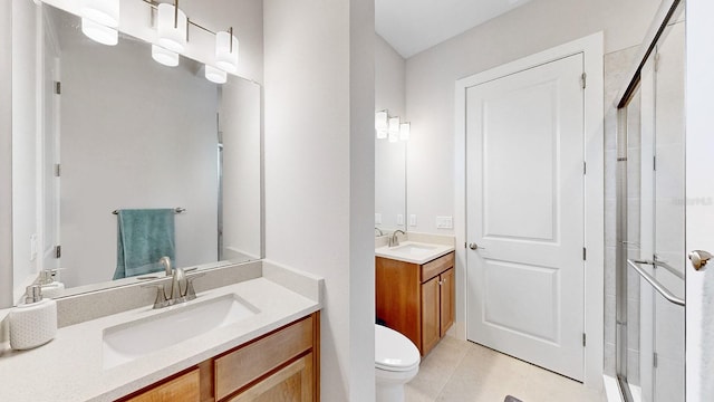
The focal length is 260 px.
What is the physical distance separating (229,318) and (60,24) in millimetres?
1355

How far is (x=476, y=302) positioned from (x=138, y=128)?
263 centimetres

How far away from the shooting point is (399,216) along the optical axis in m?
2.63

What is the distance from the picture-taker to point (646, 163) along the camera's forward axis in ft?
4.52

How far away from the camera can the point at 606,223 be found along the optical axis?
5.60ft

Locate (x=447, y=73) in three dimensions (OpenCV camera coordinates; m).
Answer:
(0.86, -1.21, 2.42)

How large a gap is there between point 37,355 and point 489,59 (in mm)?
3020

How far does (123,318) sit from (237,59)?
1.29 meters

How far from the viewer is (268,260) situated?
1.47 meters

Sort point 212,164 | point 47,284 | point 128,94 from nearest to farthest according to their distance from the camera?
point 47,284, point 128,94, point 212,164

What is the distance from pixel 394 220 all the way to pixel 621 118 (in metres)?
1.78

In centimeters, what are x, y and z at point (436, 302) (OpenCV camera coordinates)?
(66, 83, 210)

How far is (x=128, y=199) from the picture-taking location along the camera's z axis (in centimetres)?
112

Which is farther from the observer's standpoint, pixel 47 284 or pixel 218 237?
pixel 218 237

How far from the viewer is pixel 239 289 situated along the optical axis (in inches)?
51.4

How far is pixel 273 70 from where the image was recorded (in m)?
1.45

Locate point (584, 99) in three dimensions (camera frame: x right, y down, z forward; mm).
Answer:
(1571, -699, 1767)

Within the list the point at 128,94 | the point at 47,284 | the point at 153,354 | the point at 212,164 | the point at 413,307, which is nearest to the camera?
the point at 153,354

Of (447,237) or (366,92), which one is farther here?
(447,237)

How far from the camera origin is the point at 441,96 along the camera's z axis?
2463mm

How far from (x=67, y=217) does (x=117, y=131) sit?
0.39 metres

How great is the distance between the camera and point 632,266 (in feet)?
4.92
